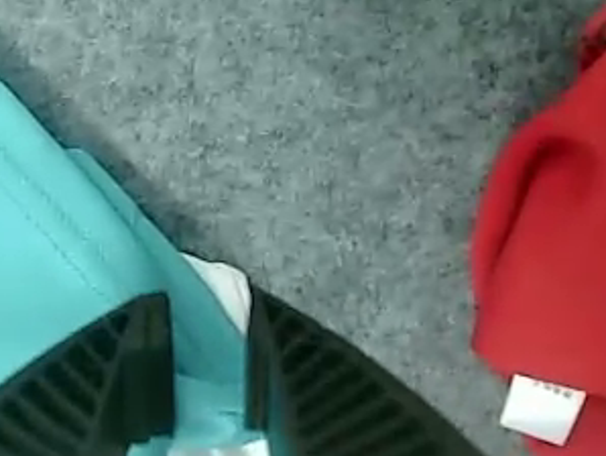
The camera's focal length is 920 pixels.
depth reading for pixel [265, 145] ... 22.9 cm.
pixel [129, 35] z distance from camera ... 22.4 cm.
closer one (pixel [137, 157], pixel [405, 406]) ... Pixel [405, 406].
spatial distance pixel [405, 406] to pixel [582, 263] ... 10.5 cm.
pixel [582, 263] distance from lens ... 20.2 cm.
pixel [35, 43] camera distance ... 22.3 cm.
